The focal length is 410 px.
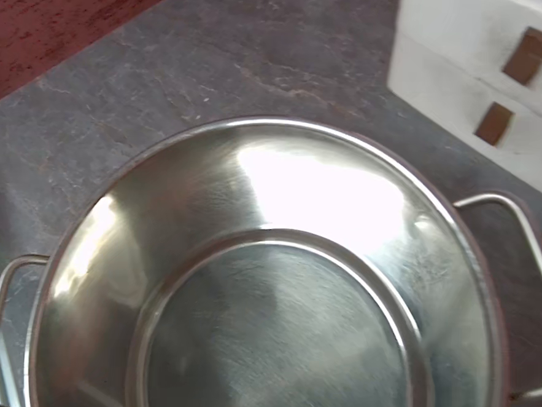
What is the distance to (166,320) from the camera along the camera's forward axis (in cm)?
40.3

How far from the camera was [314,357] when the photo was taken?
37.8 centimetres

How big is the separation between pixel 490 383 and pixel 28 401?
237 millimetres

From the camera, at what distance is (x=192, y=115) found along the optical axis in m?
0.54

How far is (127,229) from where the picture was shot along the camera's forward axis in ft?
1.05

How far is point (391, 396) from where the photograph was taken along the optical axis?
356mm

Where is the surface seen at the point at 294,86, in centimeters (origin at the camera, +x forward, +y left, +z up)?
(54.4, -2.5, 13.7)

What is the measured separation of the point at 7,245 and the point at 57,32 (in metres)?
0.37

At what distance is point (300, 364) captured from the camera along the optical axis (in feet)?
1.23

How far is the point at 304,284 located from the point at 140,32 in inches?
18.19

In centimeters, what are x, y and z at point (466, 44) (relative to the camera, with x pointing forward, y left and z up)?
(40.5, -16.7, 13.0)

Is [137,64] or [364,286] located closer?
[364,286]

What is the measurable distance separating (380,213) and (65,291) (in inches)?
9.06

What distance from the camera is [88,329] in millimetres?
298

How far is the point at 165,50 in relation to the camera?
60.9 centimetres

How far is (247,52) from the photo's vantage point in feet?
1.92

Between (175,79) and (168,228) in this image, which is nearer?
(168,228)

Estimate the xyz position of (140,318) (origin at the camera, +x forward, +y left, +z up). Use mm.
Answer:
(389, 130, -106)

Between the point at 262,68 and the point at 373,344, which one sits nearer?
the point at 373,344

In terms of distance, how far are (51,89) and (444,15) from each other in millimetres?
525

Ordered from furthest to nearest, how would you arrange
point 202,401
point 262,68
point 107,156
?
point 262,68, point 107,156, point 202,401

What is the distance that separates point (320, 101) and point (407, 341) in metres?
0.28

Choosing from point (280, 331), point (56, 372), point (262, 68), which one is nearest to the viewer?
point (56, 372)
